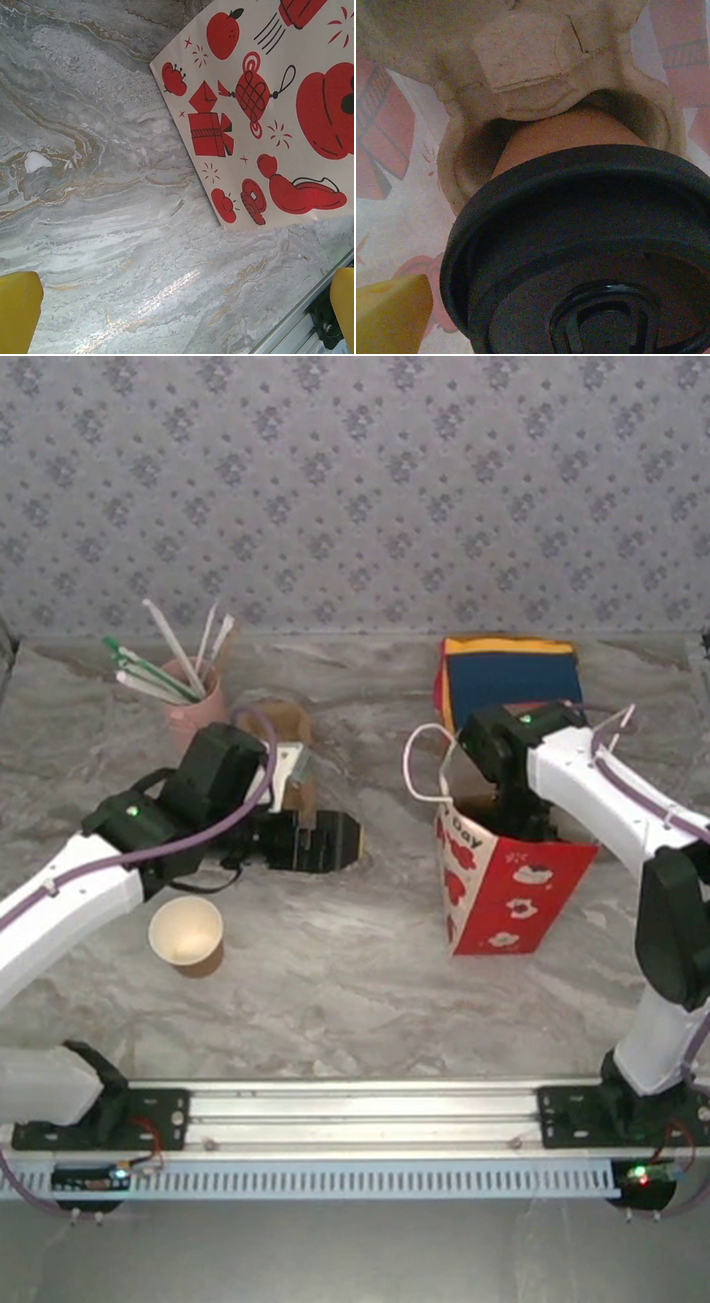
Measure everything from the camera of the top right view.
Q1. Tell me how the hand must move, in its own frame, to be at the takeout coffee seen at <592, 235>.
A1. Right: 0.005 m / up: 0.034 m / back: 0.018 m

Q2. the paper bag seen at <371, 140> relative to the jaws, all three axes please
A2. Left: 0.109 m / up: 0.022 m / forward: 0.085 m

